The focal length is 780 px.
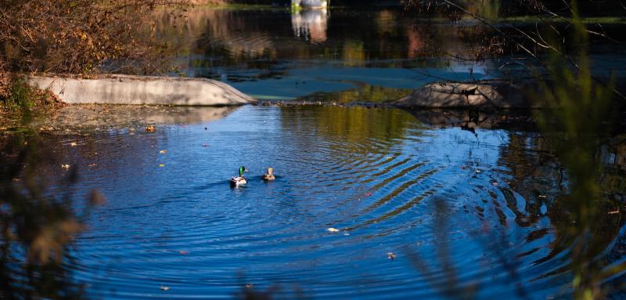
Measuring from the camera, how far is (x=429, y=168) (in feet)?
34.3

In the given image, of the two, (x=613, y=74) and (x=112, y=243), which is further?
(x=112, y=243)

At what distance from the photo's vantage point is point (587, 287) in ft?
8.61

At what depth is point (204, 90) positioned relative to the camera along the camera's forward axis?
53.0 ft

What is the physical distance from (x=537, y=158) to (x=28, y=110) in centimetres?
914

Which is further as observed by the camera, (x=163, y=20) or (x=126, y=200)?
(x=163, y=20)

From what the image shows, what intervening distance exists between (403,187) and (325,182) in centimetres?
96

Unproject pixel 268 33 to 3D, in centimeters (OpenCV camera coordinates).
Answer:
(-226, -586, 3925)

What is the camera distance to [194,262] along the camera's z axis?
682cm

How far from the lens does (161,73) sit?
1922 cm

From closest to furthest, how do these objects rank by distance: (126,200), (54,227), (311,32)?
1. (54,227)
2. (126,200)
3. (311,32)

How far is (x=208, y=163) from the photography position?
34.6 feet

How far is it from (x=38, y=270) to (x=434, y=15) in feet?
161

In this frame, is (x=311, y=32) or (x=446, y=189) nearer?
(x=446, y=189)

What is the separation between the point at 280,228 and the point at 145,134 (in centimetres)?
563

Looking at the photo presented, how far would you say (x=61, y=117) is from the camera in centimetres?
1453

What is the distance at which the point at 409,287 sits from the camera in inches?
248

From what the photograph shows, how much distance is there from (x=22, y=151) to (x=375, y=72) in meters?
18.8

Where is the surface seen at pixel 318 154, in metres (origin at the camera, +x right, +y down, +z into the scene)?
(0.08, 0.07, 11.23)

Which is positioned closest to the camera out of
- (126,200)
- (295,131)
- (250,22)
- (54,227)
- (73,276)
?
(54,227)

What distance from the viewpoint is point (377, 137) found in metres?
12.7

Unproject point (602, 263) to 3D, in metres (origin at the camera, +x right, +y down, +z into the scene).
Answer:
(2.50, 0.98, 6.73)

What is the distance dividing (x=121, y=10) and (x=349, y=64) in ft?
25.9
